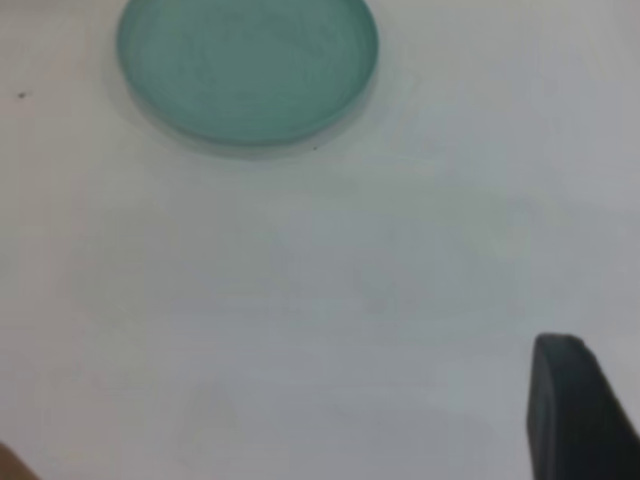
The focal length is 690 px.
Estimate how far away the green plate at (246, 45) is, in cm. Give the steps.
Actual span ≈ 20.5 cm
Edges: (118, 46), (377, 46)
Apparent span = 377 - 118 = 259 px
Depth = focal length · actual span / apparent span = 690 · 20.5 / 259 = 54.6 cm
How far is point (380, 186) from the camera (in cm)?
51.2
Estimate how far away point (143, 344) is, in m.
0.44
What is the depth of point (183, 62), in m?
0.55
